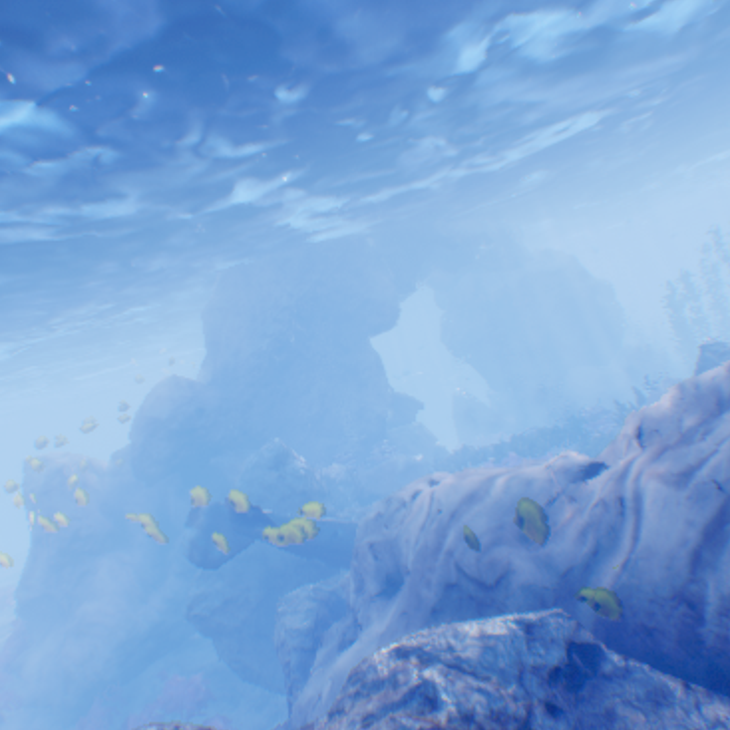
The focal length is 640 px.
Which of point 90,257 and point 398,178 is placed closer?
point 90,257

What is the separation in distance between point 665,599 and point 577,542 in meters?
1.54

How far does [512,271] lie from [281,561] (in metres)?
26.2

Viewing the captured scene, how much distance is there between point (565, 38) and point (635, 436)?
35.8ft

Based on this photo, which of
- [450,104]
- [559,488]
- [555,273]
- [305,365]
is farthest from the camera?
[555,273]

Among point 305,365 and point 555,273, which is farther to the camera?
point 555,273

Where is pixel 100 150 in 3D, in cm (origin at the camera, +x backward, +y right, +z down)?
(-1320, -570, -460)

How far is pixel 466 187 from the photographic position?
27.7 meters

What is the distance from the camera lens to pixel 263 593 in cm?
1872

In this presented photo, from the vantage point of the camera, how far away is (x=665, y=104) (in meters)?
24.5

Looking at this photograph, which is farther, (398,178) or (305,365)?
(305,365)

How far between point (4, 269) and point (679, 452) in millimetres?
18869

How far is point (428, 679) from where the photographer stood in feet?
19.9

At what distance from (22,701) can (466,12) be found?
24597mm

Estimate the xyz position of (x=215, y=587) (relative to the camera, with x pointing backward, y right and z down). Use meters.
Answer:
(-18.55, -4.48, 6.62)

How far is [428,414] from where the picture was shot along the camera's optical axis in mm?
60655

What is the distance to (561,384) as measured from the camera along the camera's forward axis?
39.3 m

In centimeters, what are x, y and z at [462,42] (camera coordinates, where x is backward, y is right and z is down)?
(-1392, 203, -692)

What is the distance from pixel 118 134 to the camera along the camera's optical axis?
503 inches

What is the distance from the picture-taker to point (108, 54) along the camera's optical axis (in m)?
10.0

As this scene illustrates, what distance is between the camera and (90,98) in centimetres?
1111

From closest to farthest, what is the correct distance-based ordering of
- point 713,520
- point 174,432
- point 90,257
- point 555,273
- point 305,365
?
point 713,520 → point 90,257 → point 174,432 → point 305,365 → point 555,273

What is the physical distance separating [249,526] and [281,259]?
47.5 ft
